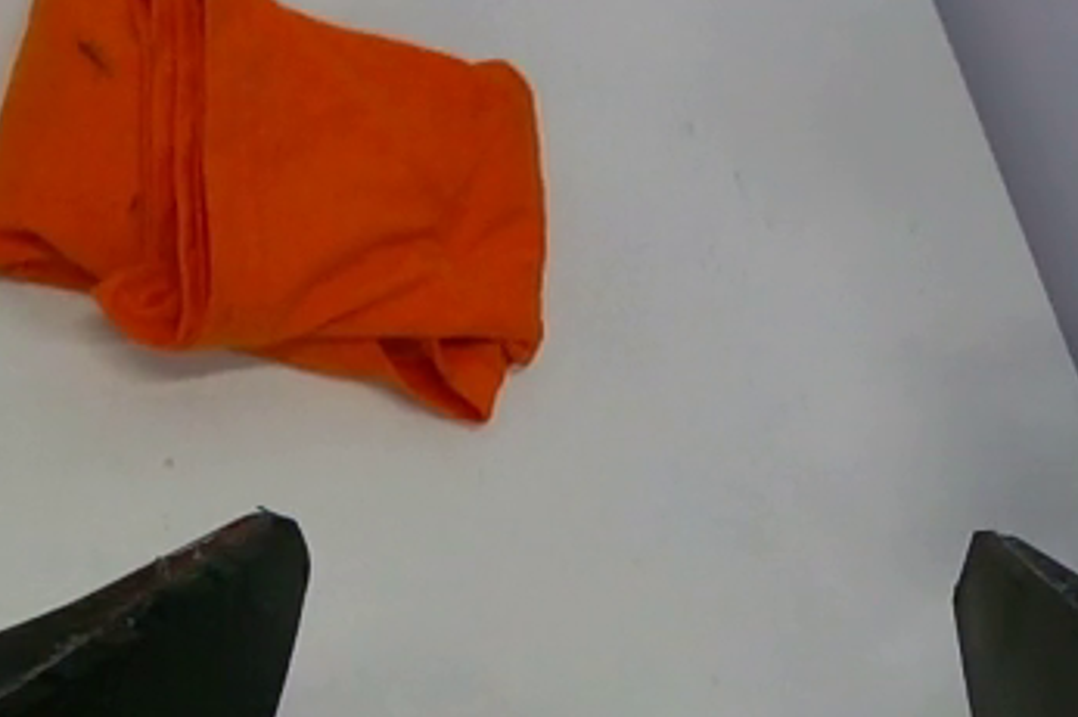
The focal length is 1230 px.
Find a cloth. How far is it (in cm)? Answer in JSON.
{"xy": [271, 181], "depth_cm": 40.6}
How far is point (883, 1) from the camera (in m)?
0.804
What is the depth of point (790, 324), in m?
0.640
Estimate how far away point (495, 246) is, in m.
0.471
